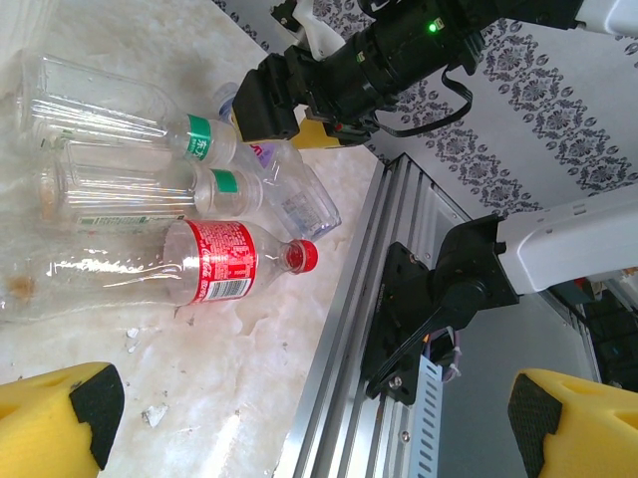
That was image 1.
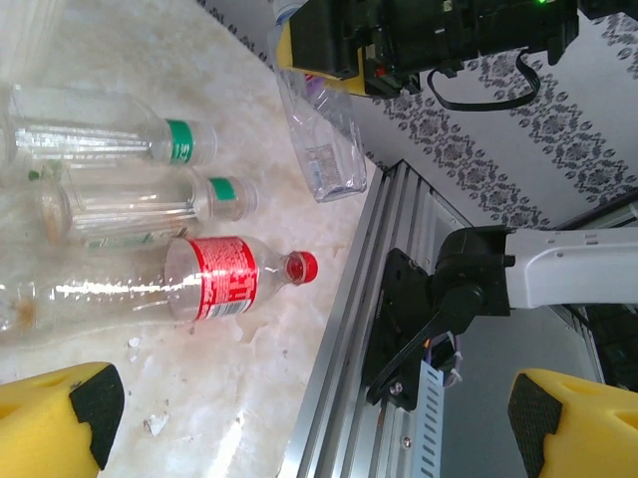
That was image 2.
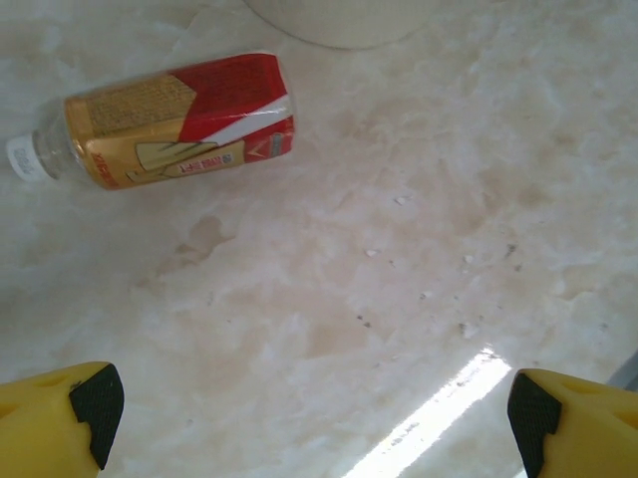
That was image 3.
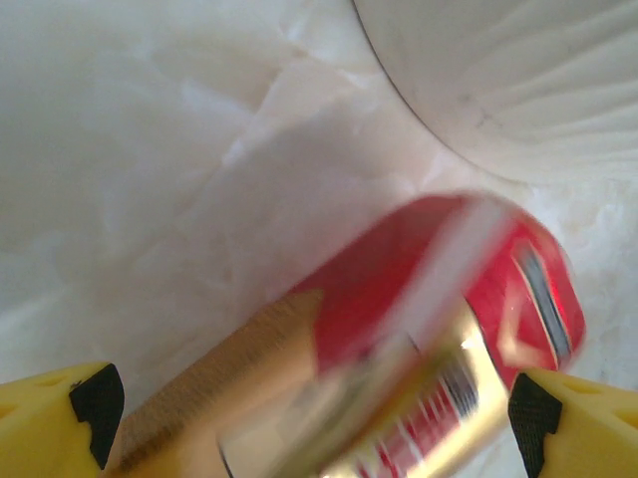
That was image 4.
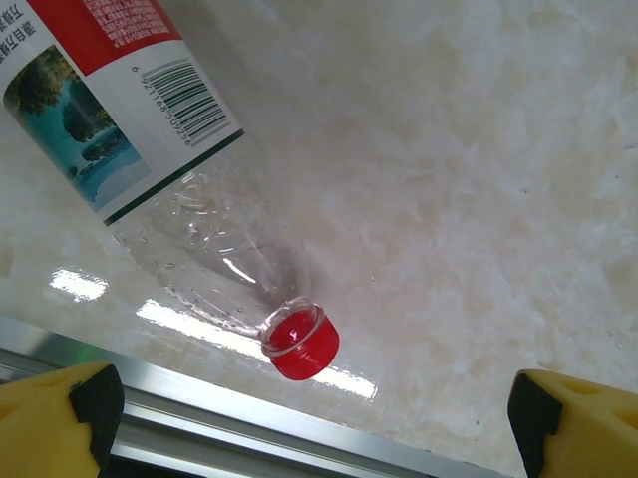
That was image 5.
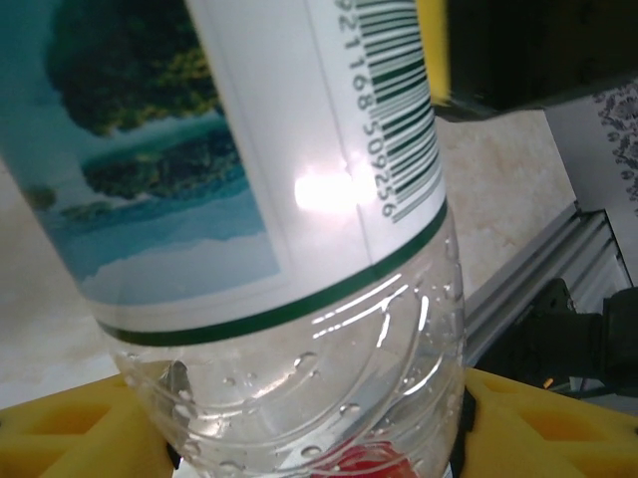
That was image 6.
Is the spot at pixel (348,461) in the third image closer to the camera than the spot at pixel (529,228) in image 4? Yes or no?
no
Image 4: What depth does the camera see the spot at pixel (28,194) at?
11.5 cm
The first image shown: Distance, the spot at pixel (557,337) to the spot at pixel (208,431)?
69.7 cm
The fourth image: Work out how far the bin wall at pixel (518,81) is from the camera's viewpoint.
11.9 cm
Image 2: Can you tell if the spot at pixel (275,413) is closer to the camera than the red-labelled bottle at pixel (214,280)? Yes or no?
no
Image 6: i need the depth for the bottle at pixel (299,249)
5.2 cm
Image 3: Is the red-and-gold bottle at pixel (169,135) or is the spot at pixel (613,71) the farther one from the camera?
the spot at pixel (613,71)
